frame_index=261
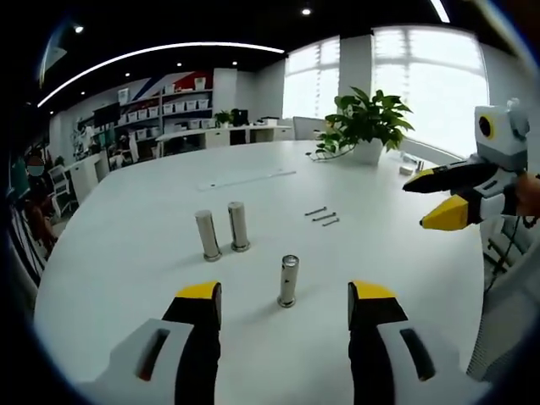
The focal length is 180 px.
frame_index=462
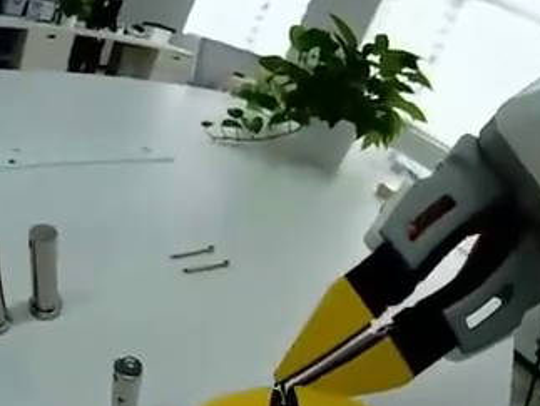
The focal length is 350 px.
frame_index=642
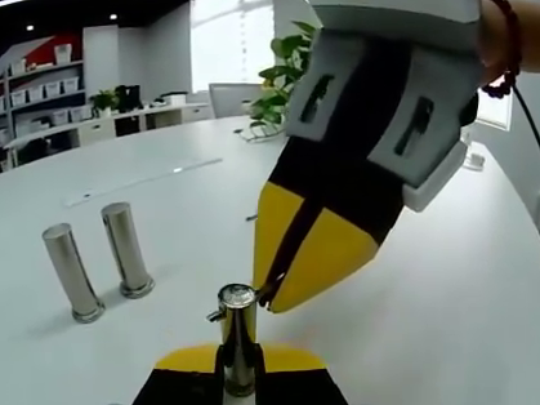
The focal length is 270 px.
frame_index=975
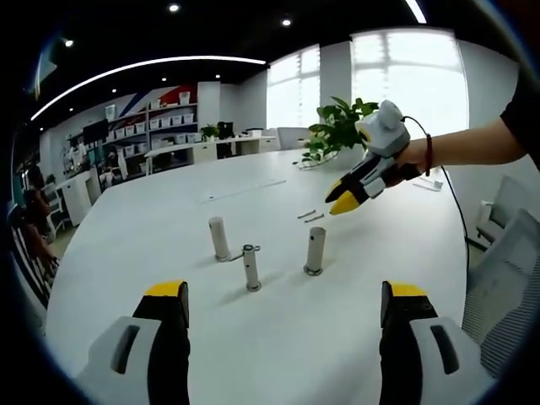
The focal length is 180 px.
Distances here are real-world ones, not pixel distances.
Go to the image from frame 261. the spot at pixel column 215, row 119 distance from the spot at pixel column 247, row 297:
371.5 centimeters
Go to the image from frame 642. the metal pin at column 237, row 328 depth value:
9.2 centimeters
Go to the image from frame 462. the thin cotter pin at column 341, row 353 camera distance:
13.1 centimeters
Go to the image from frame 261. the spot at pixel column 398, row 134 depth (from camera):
63.2 centimeters
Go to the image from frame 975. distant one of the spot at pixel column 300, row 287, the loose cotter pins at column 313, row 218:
the loose cotter pins at column 313, row 218
